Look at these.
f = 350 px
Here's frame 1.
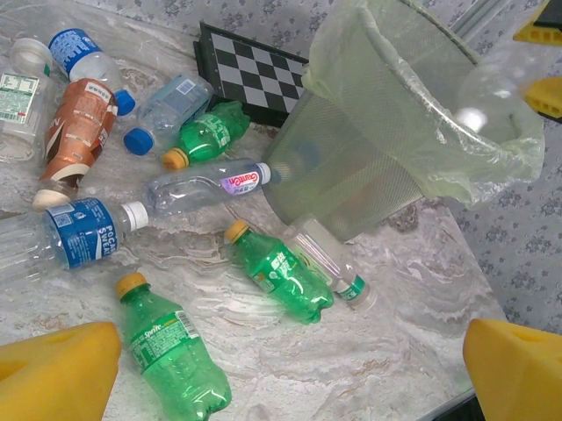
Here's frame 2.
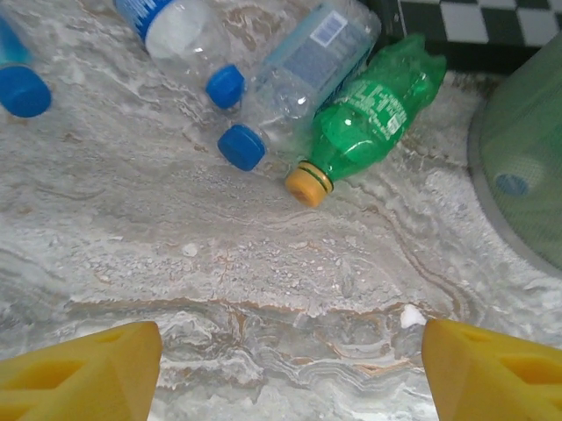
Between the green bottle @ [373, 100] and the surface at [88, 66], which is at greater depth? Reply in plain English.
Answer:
The surface at [88, 66] is more distant.
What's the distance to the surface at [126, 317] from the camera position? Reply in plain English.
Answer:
I'd estimate 0.238m.
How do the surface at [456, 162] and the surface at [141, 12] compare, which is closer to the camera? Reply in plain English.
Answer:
Closer: the surface at [141, 12]
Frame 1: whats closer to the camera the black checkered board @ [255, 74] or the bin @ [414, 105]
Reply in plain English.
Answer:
It's the bin.
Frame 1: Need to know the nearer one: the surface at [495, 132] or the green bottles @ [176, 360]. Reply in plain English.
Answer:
The green bottles @ [176, 360] is the nearer one.
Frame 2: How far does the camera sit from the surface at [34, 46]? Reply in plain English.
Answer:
The surface at [34, 46] sits about 0.277m away.
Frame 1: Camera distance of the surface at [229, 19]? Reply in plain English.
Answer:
The camera is 0.672m from the surface at [229, 19].
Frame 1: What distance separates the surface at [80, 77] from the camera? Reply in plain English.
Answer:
The depth is 0.432m.
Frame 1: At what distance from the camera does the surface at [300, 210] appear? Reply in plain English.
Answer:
Depth: 0.510m.
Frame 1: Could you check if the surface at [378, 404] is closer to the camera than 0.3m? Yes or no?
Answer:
No.
